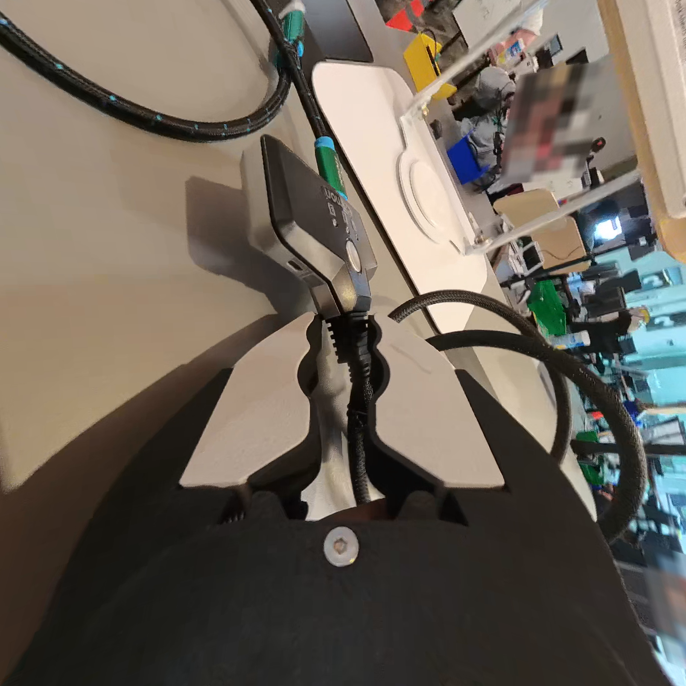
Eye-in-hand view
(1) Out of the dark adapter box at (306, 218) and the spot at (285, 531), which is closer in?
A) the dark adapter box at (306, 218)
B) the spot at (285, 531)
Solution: B)
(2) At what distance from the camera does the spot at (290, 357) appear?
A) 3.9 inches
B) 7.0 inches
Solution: A)
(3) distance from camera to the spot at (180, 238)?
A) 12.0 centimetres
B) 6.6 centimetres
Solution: A)
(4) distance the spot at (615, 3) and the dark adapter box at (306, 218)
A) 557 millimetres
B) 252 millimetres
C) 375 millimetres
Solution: B)
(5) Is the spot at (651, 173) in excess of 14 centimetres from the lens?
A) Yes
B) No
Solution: A)
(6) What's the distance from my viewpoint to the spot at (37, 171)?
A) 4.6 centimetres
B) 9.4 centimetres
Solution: B)
